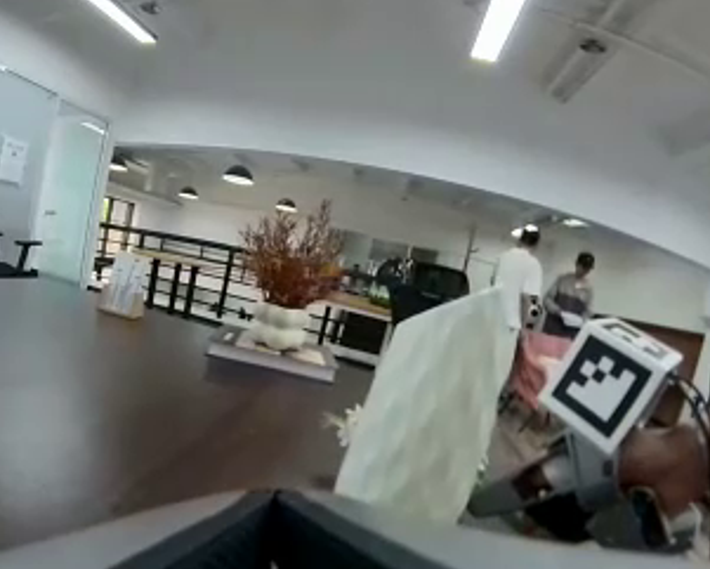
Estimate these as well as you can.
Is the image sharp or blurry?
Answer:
Somewhat blurry.
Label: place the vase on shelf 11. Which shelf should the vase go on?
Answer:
Shelf 11.
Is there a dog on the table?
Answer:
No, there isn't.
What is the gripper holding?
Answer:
Nothing that can be seen.
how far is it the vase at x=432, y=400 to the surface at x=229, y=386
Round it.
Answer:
around 38 cm
